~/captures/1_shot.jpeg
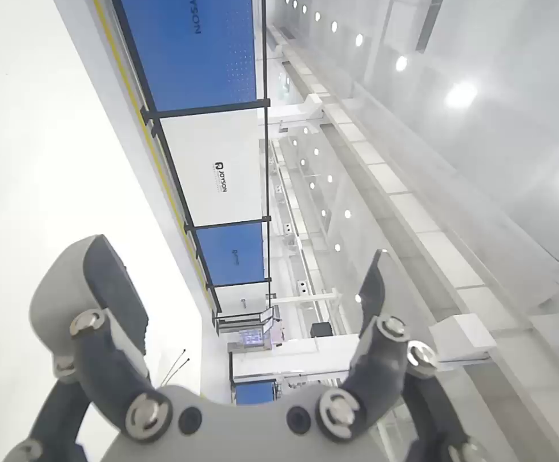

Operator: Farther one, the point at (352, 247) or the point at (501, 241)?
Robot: point at (352, 247)
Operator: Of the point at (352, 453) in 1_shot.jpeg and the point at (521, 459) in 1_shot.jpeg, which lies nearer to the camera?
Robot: point at (352, 453) in 1_shot.jpeg
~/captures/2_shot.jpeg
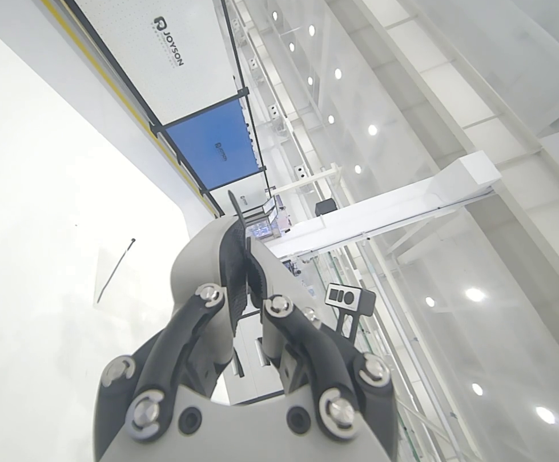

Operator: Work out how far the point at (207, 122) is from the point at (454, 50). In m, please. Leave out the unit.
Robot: 3.7
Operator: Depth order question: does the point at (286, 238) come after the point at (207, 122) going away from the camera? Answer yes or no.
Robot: Yes.
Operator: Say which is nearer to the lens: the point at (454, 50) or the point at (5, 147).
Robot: point at (5, 147)
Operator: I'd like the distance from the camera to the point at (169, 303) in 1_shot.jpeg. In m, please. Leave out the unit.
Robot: 0.6
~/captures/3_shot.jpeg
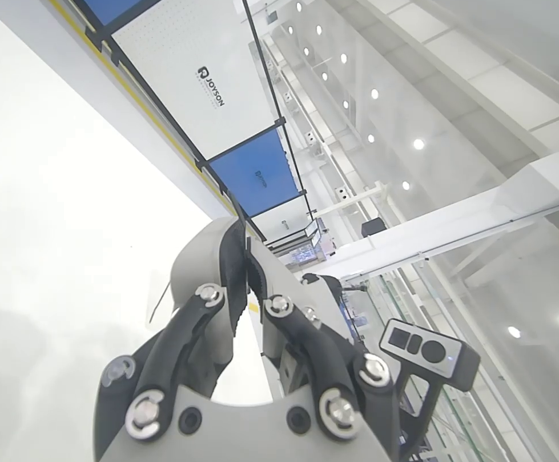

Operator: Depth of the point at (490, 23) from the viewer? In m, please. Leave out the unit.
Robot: 3.6
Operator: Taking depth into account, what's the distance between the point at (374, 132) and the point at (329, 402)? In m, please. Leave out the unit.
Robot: 5.6
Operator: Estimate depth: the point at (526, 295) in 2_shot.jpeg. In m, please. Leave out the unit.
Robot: 3.5
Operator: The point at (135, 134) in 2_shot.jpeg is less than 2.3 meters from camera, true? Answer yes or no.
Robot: Yes.
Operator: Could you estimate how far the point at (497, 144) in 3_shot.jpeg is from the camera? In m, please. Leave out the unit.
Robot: 3.7
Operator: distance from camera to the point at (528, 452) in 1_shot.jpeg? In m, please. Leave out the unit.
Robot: 3.1
